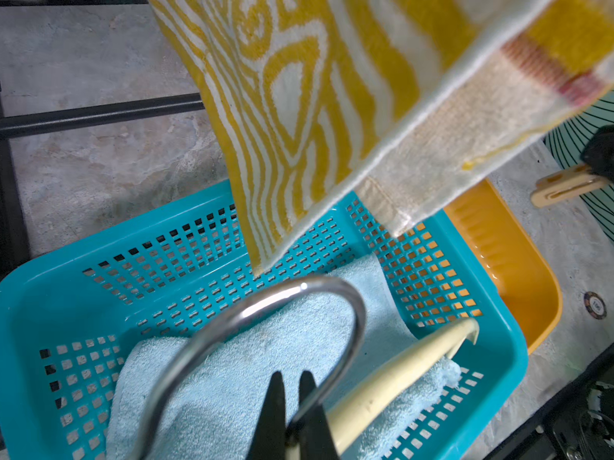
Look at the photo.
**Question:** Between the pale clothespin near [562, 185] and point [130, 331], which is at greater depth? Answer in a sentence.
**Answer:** Point [130, 331] lies farther out.

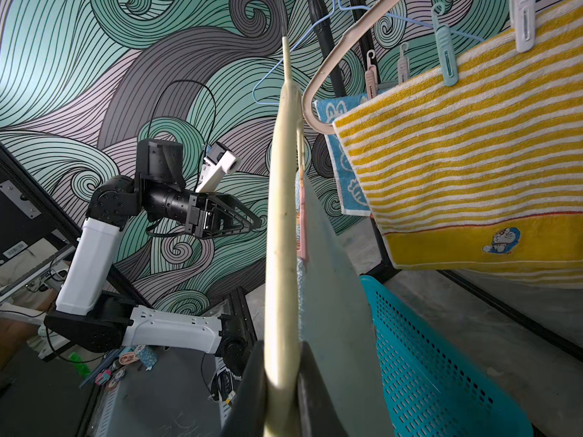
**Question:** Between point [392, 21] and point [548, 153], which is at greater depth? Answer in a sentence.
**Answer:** Point [392, 21] lies farther out.

